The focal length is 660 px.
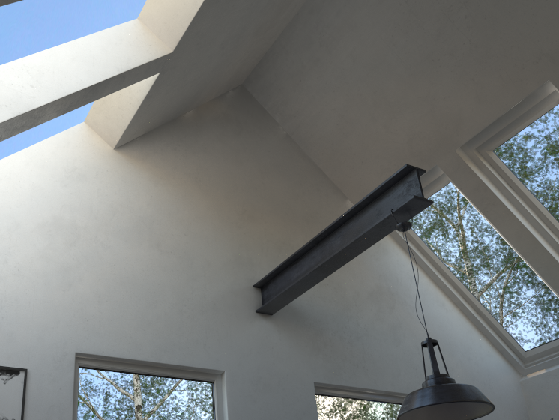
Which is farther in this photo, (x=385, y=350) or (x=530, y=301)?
(x=530, y=301)

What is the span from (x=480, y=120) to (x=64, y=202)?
289 cm

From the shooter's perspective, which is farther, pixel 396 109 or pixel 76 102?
pixel 396 109

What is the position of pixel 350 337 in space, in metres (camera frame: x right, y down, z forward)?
(0.51, 0.95, 4.86)

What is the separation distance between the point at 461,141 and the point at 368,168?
79cm

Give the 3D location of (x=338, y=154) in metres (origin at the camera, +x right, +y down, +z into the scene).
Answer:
(0.48, -0.45, 5.48)

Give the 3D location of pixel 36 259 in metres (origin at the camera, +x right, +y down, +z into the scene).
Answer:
(-1.45, 0.29, 3.78)

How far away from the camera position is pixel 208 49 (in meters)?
4.26

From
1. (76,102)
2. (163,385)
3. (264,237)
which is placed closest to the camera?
(76,102)

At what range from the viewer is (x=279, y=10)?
4682mm

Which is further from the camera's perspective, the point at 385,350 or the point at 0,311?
the point at 385,350

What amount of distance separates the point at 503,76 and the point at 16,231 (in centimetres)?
328

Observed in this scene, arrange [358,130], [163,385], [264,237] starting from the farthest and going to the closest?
[358,130] → [264,237] → [163,385]

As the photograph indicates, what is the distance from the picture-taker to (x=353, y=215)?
3.89m

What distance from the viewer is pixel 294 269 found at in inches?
170

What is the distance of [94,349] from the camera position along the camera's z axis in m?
3.69

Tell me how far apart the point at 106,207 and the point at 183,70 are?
1021mm

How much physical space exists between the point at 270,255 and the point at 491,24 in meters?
2.10

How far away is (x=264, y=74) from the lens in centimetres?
547

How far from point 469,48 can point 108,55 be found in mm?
2404

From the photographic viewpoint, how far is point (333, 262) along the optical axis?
13.0ft

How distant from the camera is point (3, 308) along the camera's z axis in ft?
11.5

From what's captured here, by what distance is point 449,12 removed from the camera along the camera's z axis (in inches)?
178
